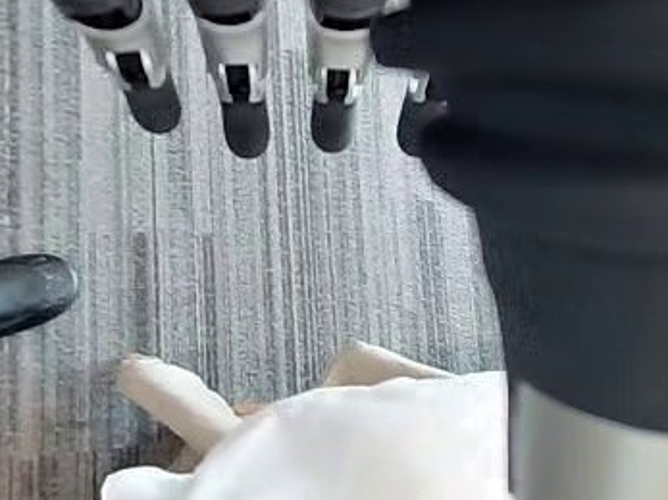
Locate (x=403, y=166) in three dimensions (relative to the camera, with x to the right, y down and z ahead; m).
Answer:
(0.089, -0.107, 0.746)

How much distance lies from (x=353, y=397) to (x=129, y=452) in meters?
0.43

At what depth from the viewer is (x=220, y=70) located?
15.8 cm

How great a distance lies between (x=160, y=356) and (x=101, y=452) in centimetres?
10.7

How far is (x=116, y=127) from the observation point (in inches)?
23.69

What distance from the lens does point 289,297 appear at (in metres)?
0.67

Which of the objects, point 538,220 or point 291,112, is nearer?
point 538,220

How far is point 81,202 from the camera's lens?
23.02 inches

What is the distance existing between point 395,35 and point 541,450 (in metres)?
0.05

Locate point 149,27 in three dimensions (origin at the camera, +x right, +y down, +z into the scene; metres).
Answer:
(-0.045, -0.054, 0.137)

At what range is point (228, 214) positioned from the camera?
64.6 cm

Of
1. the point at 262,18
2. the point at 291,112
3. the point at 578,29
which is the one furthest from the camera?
the point at 291,112

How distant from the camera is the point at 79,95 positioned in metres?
0.59

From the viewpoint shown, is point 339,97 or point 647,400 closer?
point 647,400

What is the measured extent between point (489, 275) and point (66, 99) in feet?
2.01

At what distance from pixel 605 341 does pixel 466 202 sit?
0.063 ft

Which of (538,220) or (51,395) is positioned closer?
(538,220)

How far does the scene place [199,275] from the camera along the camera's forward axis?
62.9 cm

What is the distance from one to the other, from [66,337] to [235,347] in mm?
173

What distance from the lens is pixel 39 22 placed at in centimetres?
57.4

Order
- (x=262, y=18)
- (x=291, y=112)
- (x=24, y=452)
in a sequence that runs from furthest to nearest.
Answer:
(x=291, y=112)
(x=24, y=452)
(x=262, y=18)

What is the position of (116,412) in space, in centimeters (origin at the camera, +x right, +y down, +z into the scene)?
(-22.2, 16.6, 59.0)

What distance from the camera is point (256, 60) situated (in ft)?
0.51
